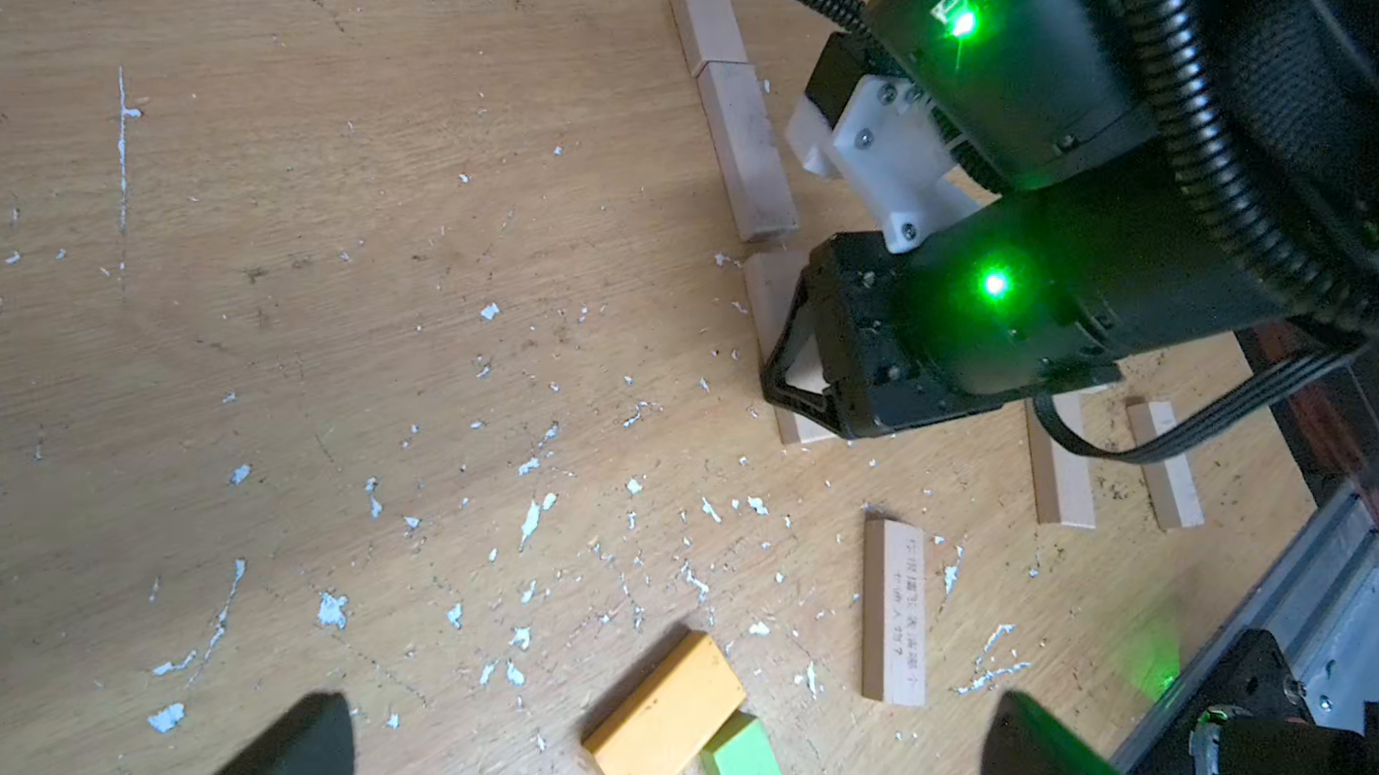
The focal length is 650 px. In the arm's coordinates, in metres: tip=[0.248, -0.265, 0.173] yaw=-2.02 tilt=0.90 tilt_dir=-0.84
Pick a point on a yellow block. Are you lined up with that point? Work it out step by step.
Yellow block: pixel (685, 699)
Spot straight below the gripper: (458, 654)
Offset right in the picture ≈ 0.082 m
Offset up in the picture ≈ -0.017 m
Picture right, in the arm's axes = (cos(yaw), sin(yaw)) = (cos(-2.02), sin(-2.02)) = (-0.434, -0.901)
Picture up, in the arm's axes = (-sin(yaw), cos(yaw)) = (0.901, -0.434)
Move = offset right · picture right + offset up · picture up = 0.082 · (-0.434, -0.901) + (-0.017) · (0.901, -0.434) = (-0.051, -0.067) m
Goal = tip + move = (0.248, -0.265) + (-0.051, -0.067) = (0.197, -0.332) m
Distance to move = √((-0.051)² + (-0.067)²) = 0.084 m
Lined up (within 0.02 m)? 0.084 ≥ 0.02, so no
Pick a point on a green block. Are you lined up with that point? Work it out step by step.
Green block: pixel (737, 756)
Spot straight below the gripper: (458, 654)
Offset right in the picture ≈ 0.106 m
Offset up in the picture ≈ -0.036 m
Picture right, in the arm's axes = (cos(yaw), sin(yaw)) = (cos(-2.02), sin(-2.02)) = (-0.434, -0.901)
Picture up, in the arm's axes = (-sin(yaw), cos(yaw)) = (0.901, -0.434)
Move = offset right · picture right + offset up · picture up = 0.106 · (-0.434, -0.901) + (-0.036) · (0.901, -0.434) = (-0.078, -0.080) m
Goal = tip + move = (0.248, -0.265) + (-0.078, -0.080) = (0.170, -0.345) m
Distance to move = √((-0.078)² + (-0.080)²) = 0.112 m
Lined up (within 0.02 m)? 0.112 ≥ 0.02, so no
